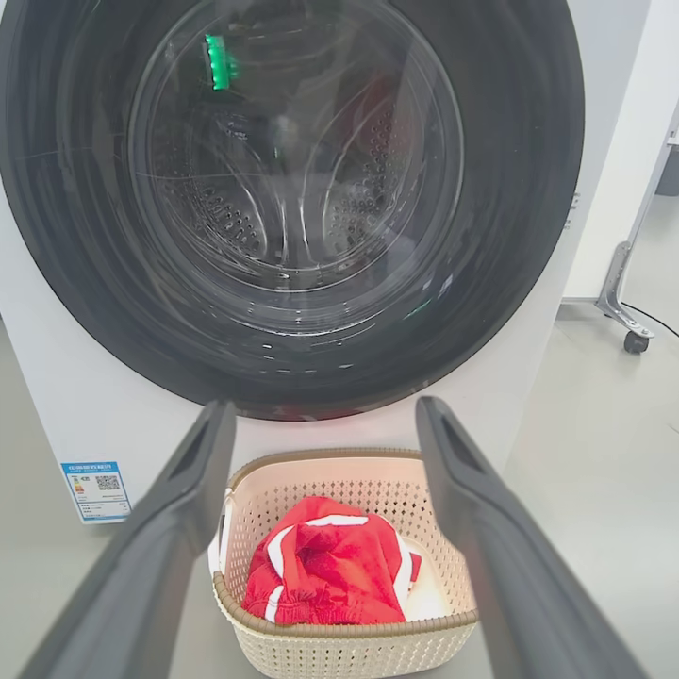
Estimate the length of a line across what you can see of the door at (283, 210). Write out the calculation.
Physical span ~ 46.0 cm
Opposite edges: (11, 210), (568, 210)
Span in the image = 568 - 11 = 557 px
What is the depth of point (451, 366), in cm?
46.0
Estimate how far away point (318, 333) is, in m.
0.473
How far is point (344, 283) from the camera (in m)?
0.488
